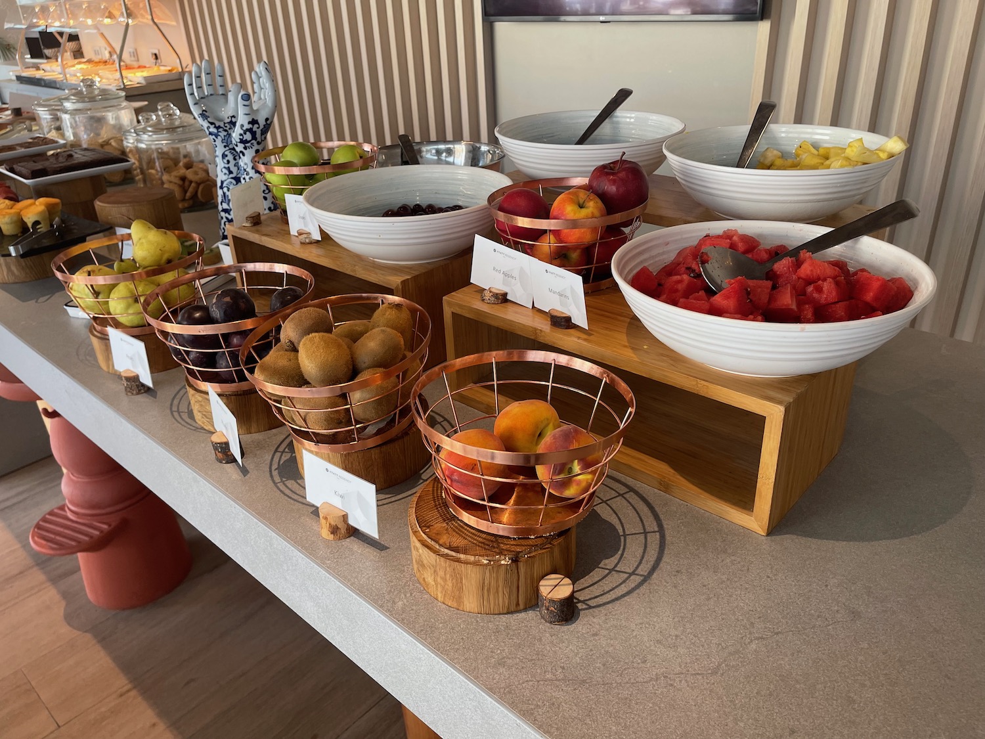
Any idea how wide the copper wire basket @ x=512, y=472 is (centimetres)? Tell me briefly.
21.2 centimetres
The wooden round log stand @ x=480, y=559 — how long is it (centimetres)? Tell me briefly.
I make the wooden round log stand @ x=480, y=559 about 16.7 centimetres.
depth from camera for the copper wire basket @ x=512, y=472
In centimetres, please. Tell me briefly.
About 111.7 centimetres.
